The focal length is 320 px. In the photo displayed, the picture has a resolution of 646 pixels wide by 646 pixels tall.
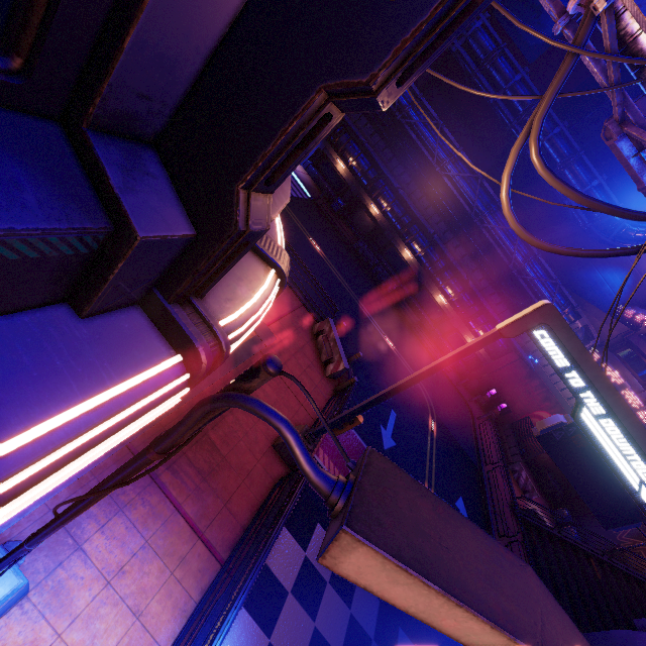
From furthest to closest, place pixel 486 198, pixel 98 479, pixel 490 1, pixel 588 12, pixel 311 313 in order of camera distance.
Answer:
pixel 486 198
pixel 311 313
pixel 588 12
pixel 98 479
pixel 490 1

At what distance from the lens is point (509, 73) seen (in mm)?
24906

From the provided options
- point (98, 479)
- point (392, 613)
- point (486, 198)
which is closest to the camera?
point (98, 479)

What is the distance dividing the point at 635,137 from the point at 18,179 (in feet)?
33.5

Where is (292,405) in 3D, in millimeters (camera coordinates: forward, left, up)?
(10305, 982, -2624)

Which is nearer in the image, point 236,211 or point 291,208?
point 236,211

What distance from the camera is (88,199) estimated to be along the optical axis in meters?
1.59

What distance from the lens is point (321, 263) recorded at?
787 inches

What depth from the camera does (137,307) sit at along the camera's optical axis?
2.31 m

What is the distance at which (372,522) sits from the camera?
1062 millimetres

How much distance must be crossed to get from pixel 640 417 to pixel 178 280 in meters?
37.2

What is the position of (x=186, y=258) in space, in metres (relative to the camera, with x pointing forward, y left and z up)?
(2.10, 0.89, 0.42)

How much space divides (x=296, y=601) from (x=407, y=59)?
9273 mm

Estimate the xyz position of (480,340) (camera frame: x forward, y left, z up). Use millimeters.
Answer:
(6516, -3187, -356)

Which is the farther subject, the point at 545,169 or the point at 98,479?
the point at 545,169

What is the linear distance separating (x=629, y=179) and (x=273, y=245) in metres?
57.0

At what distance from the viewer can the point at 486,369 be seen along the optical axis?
29484mm

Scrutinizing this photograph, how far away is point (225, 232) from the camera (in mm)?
1944

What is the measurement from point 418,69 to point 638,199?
58333 millimetres

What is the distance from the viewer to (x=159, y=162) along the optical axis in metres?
1.94

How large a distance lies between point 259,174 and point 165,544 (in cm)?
660

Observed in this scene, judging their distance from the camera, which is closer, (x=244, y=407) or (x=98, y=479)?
(x=244, y=407)

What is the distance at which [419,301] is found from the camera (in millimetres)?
30641
